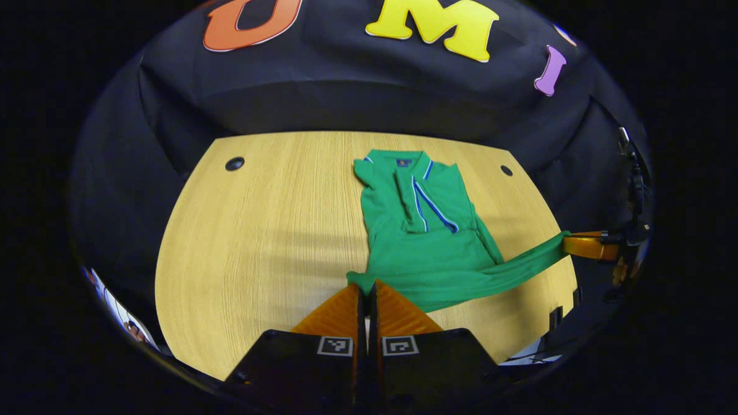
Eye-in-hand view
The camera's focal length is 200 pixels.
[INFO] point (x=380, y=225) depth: 30.6 centimetres
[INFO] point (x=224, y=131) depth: 42.9 centimetres
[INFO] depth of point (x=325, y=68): 30.7 centimetres
